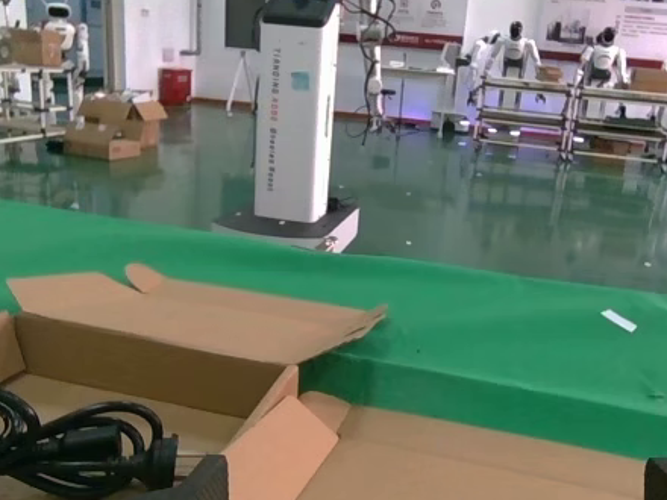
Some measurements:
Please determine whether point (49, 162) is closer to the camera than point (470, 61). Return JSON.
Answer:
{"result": true}
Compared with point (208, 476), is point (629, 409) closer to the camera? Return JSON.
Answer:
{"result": false}
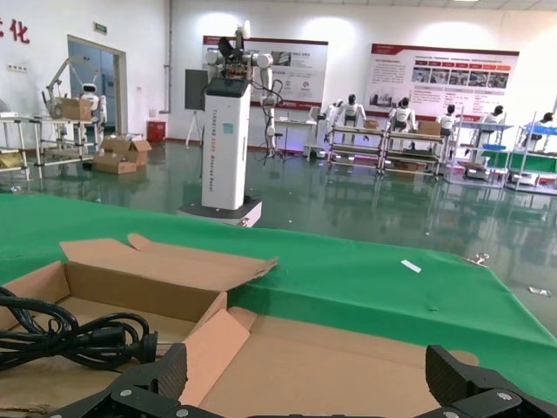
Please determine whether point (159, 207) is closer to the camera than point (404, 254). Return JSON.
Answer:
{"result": false}
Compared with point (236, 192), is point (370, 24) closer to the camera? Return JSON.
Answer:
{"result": false}
